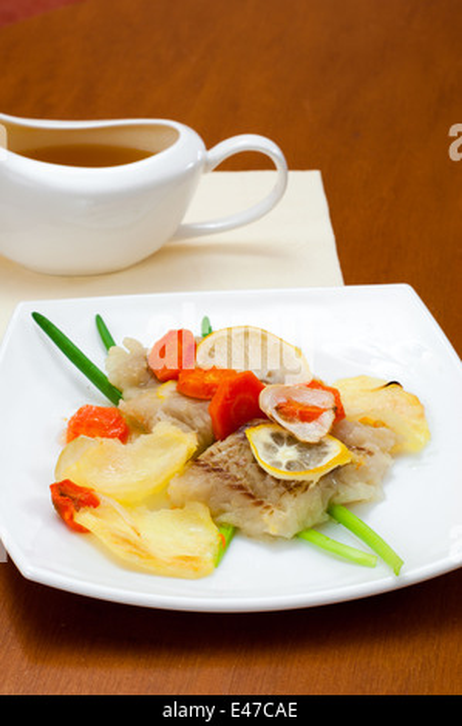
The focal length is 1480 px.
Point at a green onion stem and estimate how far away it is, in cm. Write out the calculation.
Pixel: (79, 359)
Opposite edges: (33, 312), (118, 402)
Apparent size = √((118 − 33)² + (402 − 312)²) = 124 px
Real size ≈ 5.9 cm
Distance from the camera = focal length × real size / apparent size = 1480 × 5.9 / 124 = 70.4 cm
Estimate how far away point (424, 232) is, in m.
0.91
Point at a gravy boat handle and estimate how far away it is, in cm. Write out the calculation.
Pixel: (257, 207)
Opposite edges: (180, 240), (271, 141)
Apparent size = √((271 − 180)² + (240 − 141)²) = 134 px
Real size ≈ 7.9 cm
Distance from the camera = focal length × real size / apparent size = 1480 × 7.9 / 134 = 87.3 cm
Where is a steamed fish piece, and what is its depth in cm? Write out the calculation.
Pixel: (281, 496)
Opposite edges: (170, 498), (388, 467)
Apparent size = √((388 − 170)² + (498 − 467)²) = 220 px
Real size ≈ 9.3 cm
Distance from the camera = focal length × real size / apparent size = 1480 × 9.3 / 220 = 62.6 cm
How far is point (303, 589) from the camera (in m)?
0.58
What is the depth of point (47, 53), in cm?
111.9
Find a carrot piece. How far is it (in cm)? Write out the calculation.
Pixel: (235, 403)
Opposite edges: (215, 437), (254, 374)
Apparent size = √((254 − 215)² + (437 − 374)²) = 74 px
Real size ≈ 3.3 cm
Distance from the camera = focal length × real size / apparent size = 1480 × 3.3 / 74 = 66.0 cm
